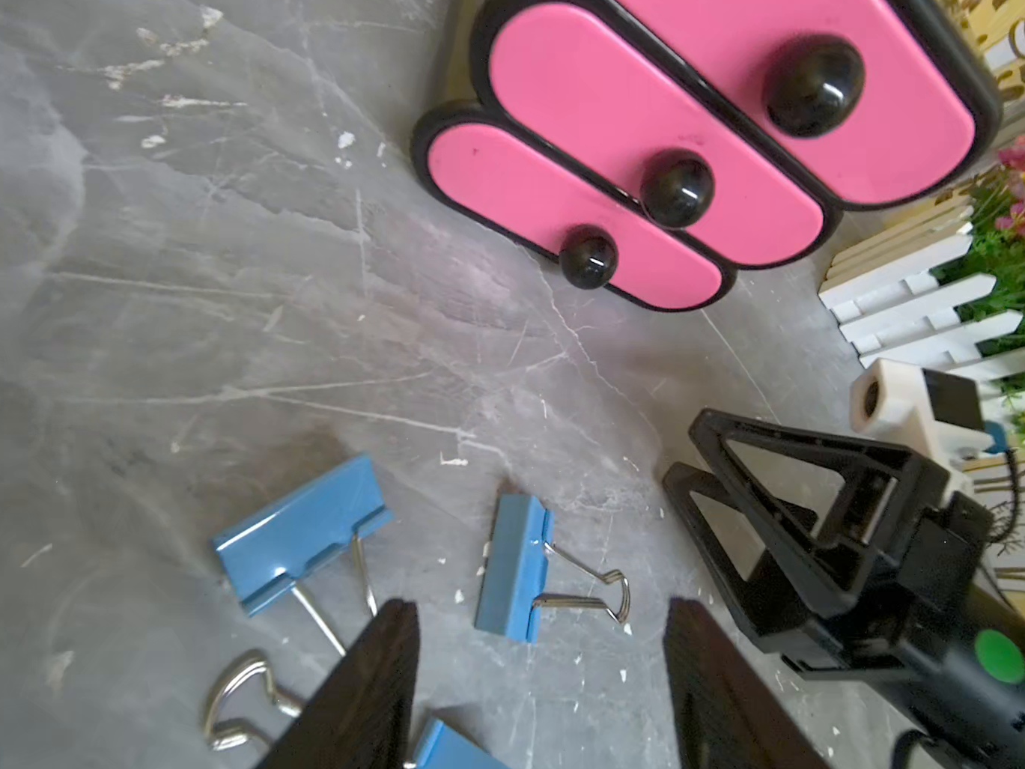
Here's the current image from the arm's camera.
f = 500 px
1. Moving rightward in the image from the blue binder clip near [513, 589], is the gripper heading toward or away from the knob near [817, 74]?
Toward
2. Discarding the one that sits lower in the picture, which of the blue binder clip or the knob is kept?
The knob
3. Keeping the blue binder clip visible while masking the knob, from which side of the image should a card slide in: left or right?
Right
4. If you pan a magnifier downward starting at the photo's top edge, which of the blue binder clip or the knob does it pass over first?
The knob
